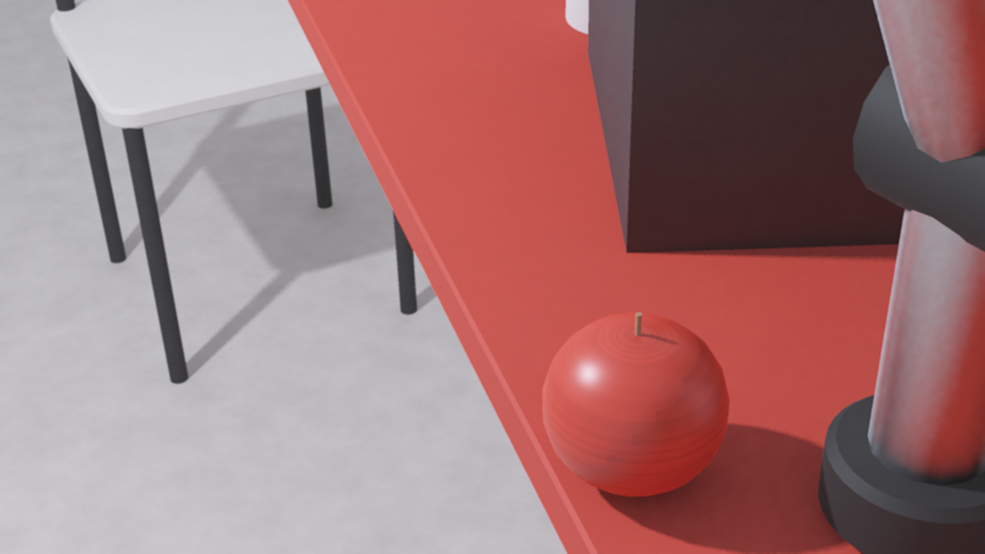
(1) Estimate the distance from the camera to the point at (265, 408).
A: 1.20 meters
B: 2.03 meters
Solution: B
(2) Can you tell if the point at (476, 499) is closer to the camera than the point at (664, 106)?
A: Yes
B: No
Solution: B
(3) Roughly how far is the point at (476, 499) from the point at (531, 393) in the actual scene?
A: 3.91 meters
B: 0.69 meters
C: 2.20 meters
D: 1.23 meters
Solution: D
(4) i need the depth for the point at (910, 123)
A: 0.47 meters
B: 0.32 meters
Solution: A
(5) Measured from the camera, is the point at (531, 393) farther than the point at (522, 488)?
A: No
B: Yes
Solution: A
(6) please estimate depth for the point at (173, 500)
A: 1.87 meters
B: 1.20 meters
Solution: A
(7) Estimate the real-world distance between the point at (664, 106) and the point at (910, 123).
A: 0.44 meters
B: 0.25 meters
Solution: B
